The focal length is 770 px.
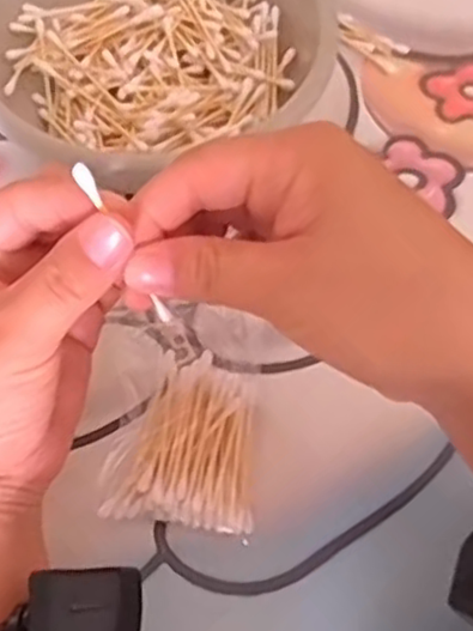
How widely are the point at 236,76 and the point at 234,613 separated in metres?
0.284

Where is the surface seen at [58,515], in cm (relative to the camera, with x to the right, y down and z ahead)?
(-7.6, 8.5, 31.9)

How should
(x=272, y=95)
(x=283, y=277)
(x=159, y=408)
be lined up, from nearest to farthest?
(x=283, y=277), (x=159, y=408), (x=272, y=95)

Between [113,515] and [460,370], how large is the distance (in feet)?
0.546

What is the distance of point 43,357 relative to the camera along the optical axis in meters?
0.244

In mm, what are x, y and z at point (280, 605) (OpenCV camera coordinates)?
(19, 129, 339)

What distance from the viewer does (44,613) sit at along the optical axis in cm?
23.4

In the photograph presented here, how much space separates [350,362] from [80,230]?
9.1 centimetres

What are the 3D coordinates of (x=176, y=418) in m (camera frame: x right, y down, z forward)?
(-0.027, 0.047, 0.345)

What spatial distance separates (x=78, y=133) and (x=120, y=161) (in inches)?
2.33

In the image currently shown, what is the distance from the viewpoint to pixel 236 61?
1.460ft

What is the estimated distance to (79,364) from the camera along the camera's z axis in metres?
0.302

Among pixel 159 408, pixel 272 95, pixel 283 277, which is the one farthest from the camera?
pixel 272 95

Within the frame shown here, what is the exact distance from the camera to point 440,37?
0.506 metres

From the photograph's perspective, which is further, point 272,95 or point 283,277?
point 272,95

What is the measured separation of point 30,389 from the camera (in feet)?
0.813

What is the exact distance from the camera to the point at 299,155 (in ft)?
0.775

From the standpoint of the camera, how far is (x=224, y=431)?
351 millimetres

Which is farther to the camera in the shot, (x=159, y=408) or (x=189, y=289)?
(x=159, y=408)

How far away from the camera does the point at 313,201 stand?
23.4cm

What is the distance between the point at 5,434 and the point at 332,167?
0.135m

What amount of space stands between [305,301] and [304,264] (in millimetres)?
11

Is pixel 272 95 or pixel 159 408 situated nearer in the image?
pixel 159 408
